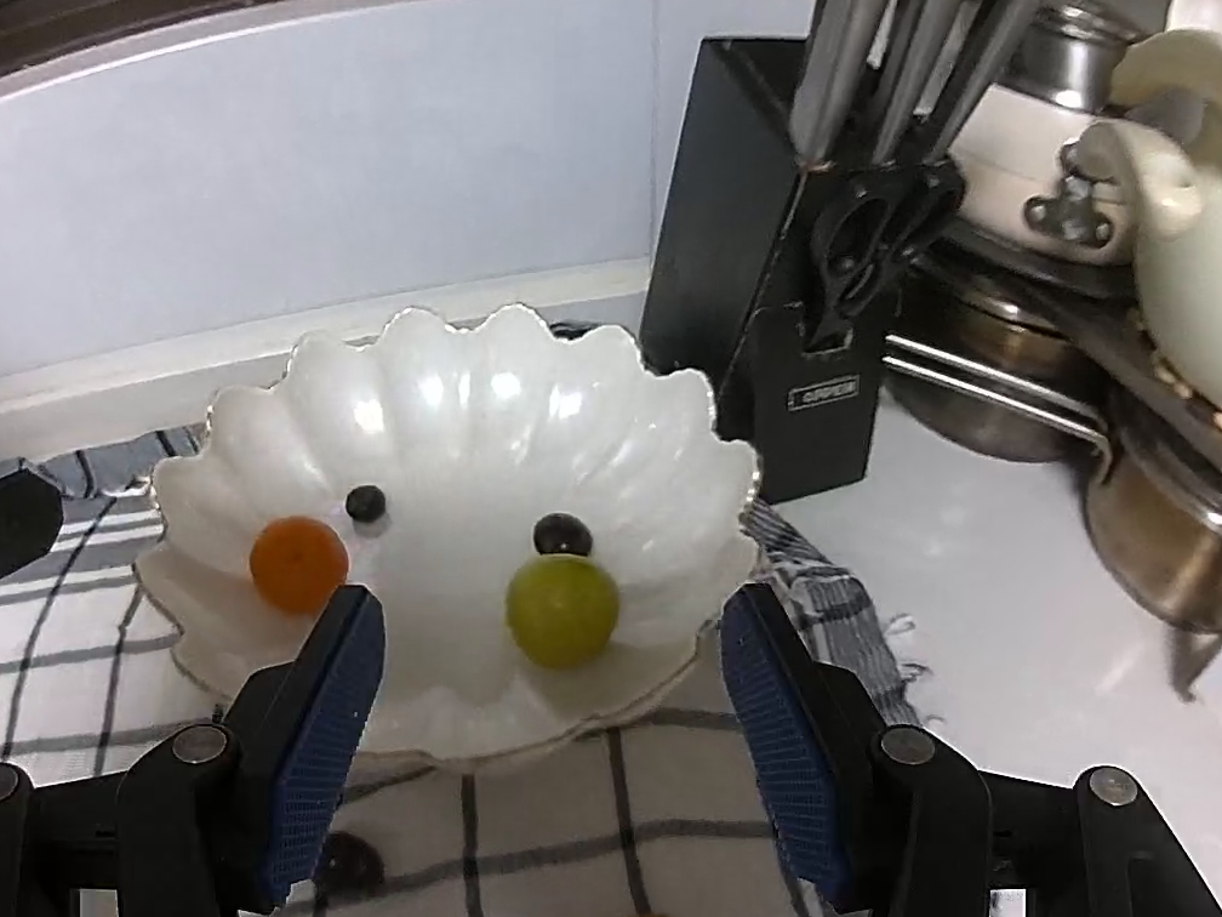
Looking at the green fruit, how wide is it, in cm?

4.5 centimetres

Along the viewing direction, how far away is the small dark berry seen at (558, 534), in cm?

34.6 centimetres

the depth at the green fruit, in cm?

29.0 centimetres

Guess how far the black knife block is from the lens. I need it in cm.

34.0 centimetres

